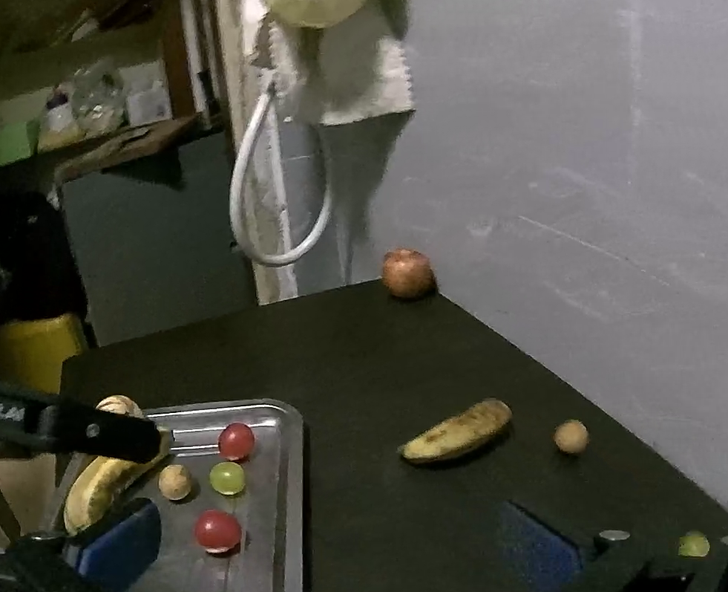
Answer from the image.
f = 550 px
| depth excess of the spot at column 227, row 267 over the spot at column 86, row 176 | 255 millimetres |
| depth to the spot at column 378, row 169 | 799 millimetres |
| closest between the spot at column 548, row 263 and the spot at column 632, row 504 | the spot at column 632, row 504 |
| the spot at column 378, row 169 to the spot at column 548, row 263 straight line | 355 millimetres |
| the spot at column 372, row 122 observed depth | 778 millimetres |
